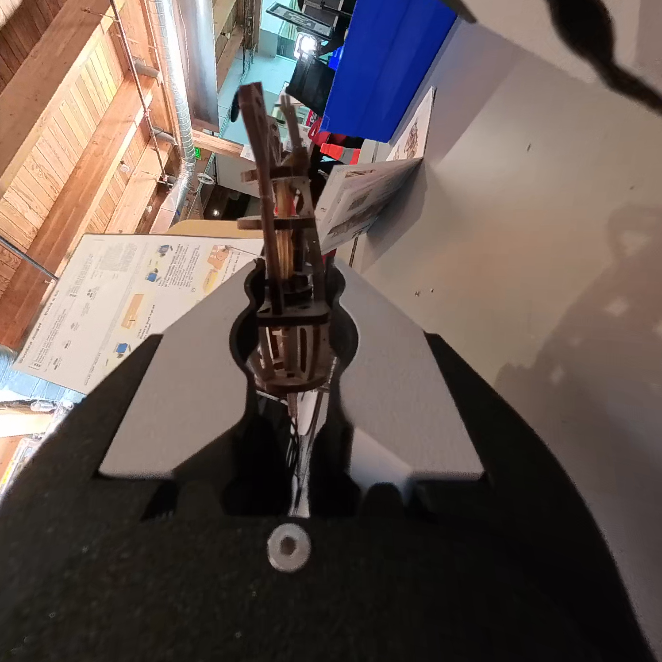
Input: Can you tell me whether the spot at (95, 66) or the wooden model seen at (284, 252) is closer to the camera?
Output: The wooden model seen at (284, 252).
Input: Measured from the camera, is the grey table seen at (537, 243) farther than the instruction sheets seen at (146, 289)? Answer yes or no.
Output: No.
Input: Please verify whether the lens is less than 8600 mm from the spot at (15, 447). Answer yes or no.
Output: Yes.
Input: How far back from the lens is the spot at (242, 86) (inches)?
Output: Approximately 3.7 in.
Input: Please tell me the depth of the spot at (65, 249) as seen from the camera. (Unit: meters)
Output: Approximately 3.669 m.
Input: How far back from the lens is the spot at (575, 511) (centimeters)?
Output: Approximately 6.5 cm.
